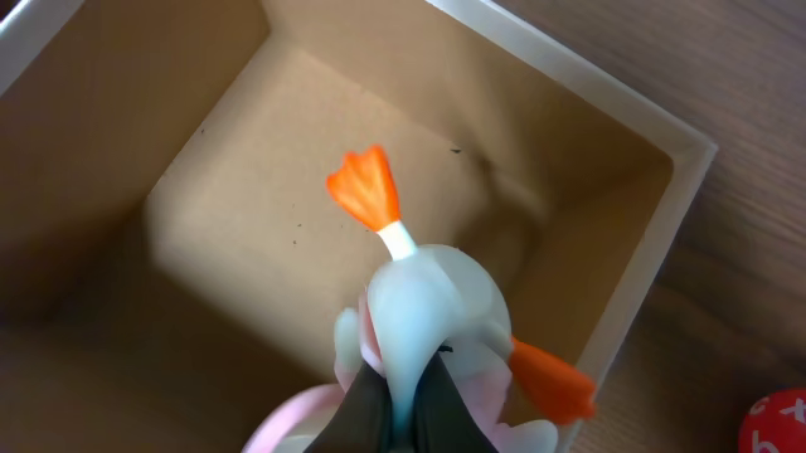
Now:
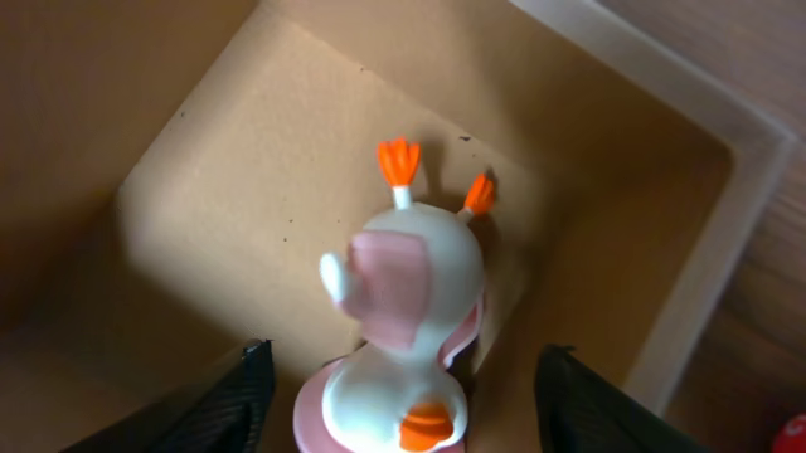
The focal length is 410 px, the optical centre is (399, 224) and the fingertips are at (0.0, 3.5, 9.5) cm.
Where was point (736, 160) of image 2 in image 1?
[674, 167]
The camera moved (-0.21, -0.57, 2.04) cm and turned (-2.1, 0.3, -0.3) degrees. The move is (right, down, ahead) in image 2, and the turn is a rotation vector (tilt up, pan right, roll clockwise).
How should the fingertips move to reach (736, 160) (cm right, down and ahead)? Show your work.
Same point in image 1: (674, 167)
Lens distortion: small
With the camera's turn undone = (674, 167) rotated by (2.1, -0.3, 0.3) degrees = (673, 153)
Parallax in x = 673 - 736 = -63 px
Pixels from centre = 673 - 399 = 274 px
Depth = (focal length * move right - pixels from centre * move ahead) / parallax = (410 * (-0.21) - 274 * 2.04) / (-63) = (-86.1 - 558.96) / (-63) = -645.06 / (-63) = 10.2 cm
Right of the camera = (x - centre x) * depth / focal length = (736 - 399) * 10.2 / 410 = 8.4 cm
Down from the camera = (y - centre y) * depth / focal length = (160 - 224) * 10.2 / 410 = -1.6 cm
Offset = (right, down, depth) - fingertips = (8.4, -1.6, 10.2) - (0.0, 3.5, 9.5) = (8.4, -5.1, 0.7) cm
Between the fingers? no
